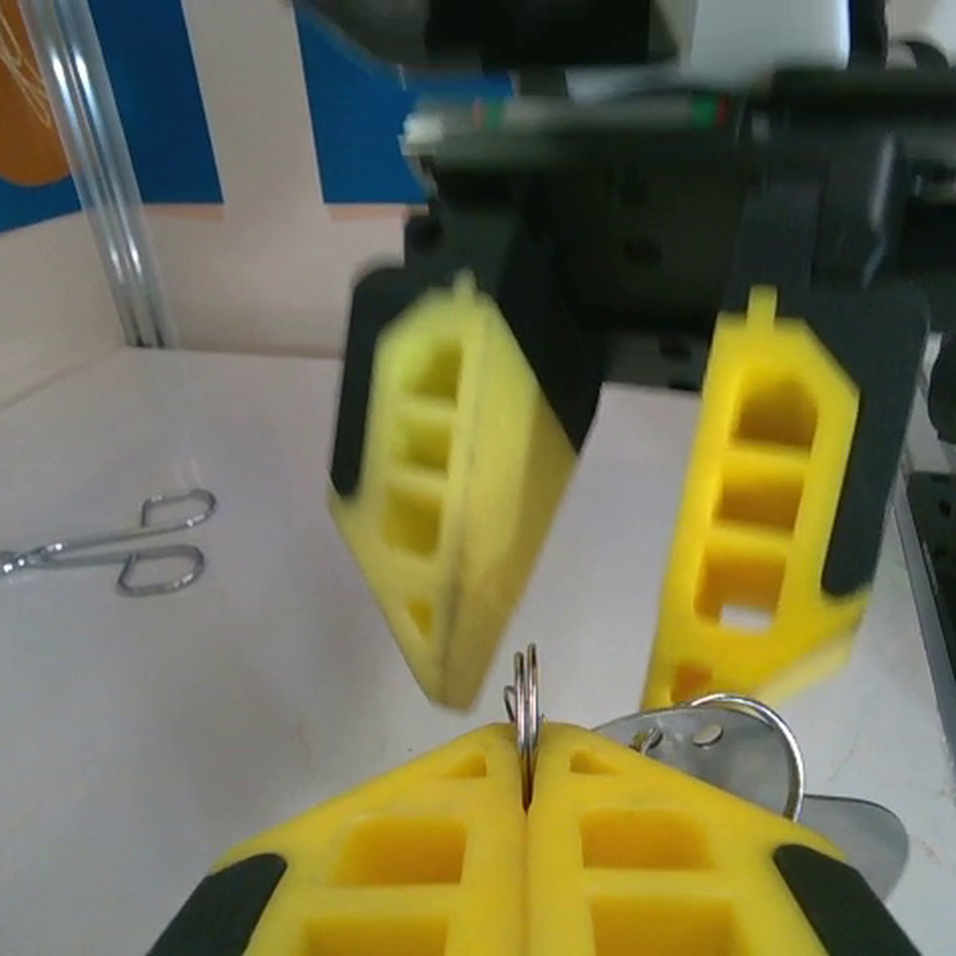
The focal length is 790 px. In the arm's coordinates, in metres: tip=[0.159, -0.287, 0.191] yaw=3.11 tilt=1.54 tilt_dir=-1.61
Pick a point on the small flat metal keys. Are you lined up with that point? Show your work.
Small flat metal keys: pixel (745, 757)
Where the gripper would land, going straight down: below the picture
Error right in the picture ≈ 0.028 m
Error up in the picture ≈ 0.007 m
Picture right, in the arm's axes = (cos(yaw), sin(yaw)) = (cos(3.11), sin(3.11)) = (-1.000, 0.032)
Picture up, in the arm's axes = (-sin(yaw), cos(yaw)) = (-0.032, -1.000)
Move = error right × picture right + error up × picture up = 0.028 × (-1.000, 0.032) + 0.007 × (-0.032, -1.000) = (-0.028, -0.006) m
New position = tip + move = (0.159, -0.287) + (-0.028, -0.006) = (0.131, -0.293) m
Length of the move = √((-0.028)² + (-0.006)²) = 0.029 m
Lined up (within 0.02 m)? 0.029 ≥ 0.02, so no
